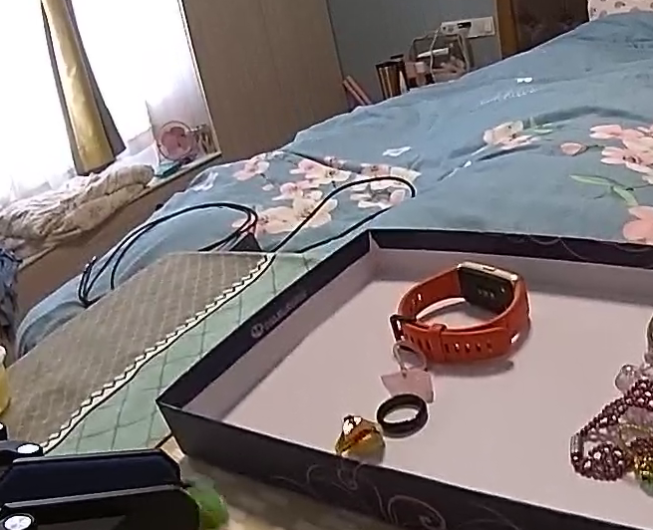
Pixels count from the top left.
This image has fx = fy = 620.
From the viewpoint of this shot, is point <649, 229> under 2 ft away? Return JSON.
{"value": true}
Is point <192, 469> located more distant from the camera compared to point <35, 57>? Return JSON.
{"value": false}
Which one's nearer, point <273, 63> or point <351, 247>? Return JSON.
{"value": "point <351, 247>"}
Give me the depth of point <126, 131>. I need it in feet. Return JSON.
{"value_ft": 8.7}
